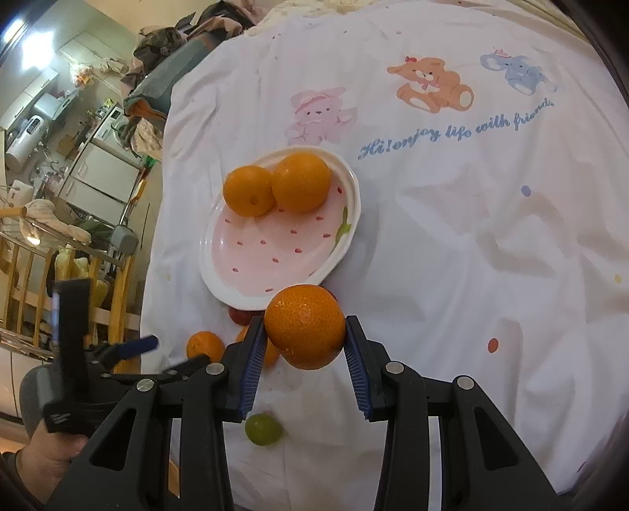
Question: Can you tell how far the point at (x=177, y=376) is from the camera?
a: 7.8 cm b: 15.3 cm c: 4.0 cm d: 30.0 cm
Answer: b: 15.3 cm

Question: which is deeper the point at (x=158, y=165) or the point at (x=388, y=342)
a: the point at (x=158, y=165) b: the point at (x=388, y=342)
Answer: a: the point at (x=158, y=165)

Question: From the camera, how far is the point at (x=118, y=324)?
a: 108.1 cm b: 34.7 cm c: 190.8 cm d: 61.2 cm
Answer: a: 108.1 cm

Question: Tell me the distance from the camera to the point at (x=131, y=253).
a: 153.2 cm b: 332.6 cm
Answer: a: 153.2 cm

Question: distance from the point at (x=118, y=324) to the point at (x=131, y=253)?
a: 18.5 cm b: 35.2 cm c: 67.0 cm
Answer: c: 67.0 cm

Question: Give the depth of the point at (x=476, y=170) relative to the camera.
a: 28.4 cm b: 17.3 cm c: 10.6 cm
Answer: b: 17.3 cm

